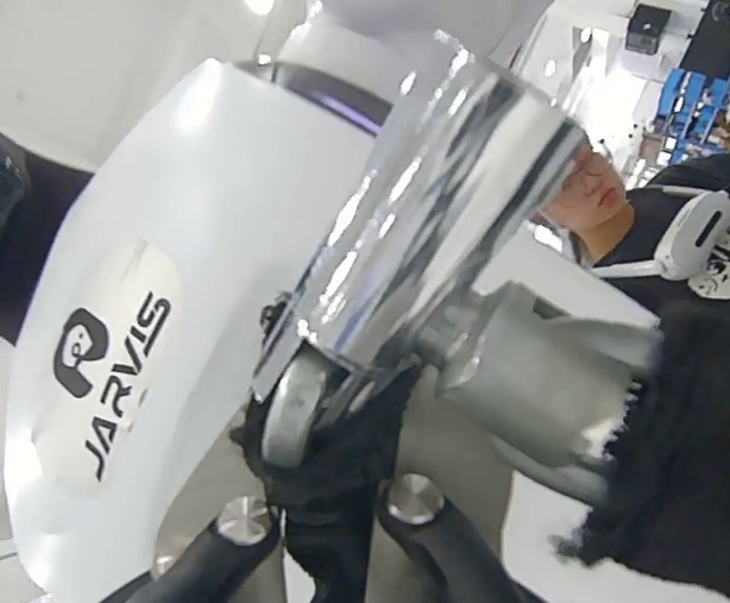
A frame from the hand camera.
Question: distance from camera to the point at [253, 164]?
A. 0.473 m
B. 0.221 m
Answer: B.

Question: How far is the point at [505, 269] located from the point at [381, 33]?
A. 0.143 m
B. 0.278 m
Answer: A.

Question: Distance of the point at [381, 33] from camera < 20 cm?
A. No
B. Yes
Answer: A.

